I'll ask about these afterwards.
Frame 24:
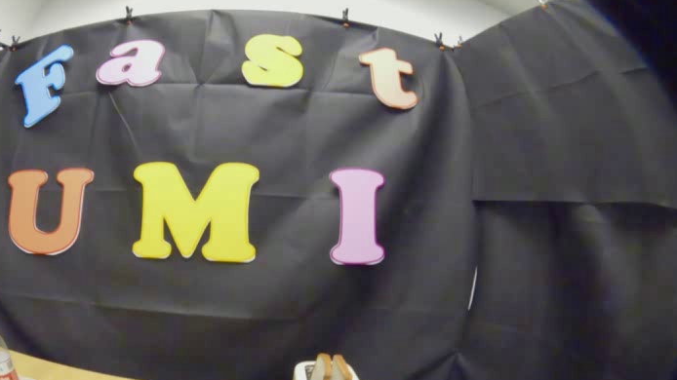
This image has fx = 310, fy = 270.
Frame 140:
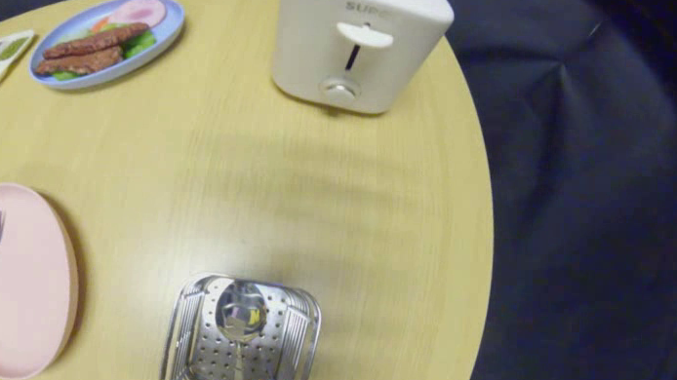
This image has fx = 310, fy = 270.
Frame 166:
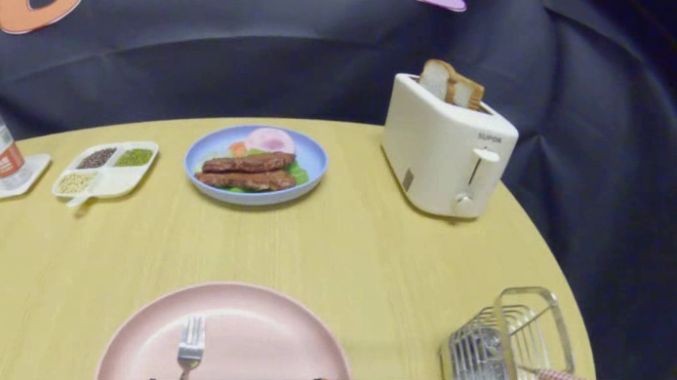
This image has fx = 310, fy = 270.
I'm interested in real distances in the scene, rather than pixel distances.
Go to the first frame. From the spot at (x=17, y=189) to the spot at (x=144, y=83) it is 57 cm.
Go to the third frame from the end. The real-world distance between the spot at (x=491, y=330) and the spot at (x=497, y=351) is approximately 8 cm.
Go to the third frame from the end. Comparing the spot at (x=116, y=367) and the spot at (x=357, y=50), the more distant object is the spot at (x=357, y=50).
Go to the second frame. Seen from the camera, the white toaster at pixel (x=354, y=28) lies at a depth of 19 cm.
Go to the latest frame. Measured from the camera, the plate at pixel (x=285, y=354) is 22 cm away.
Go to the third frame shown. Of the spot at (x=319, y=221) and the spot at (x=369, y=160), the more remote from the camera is the spot at (x=369, y=160).
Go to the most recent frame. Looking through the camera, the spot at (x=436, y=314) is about 30 cm away.
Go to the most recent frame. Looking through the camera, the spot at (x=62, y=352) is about 16 cm away.
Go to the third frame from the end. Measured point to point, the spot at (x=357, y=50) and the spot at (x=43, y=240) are 127 cm apart.
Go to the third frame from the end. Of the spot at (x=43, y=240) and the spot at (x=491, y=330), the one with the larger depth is the spot at (x=491, y=330).
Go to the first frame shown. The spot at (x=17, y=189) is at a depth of 59 cm.
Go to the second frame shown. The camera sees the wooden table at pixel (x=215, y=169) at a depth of 26 cm.
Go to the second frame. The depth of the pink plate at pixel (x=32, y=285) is 16 cm.
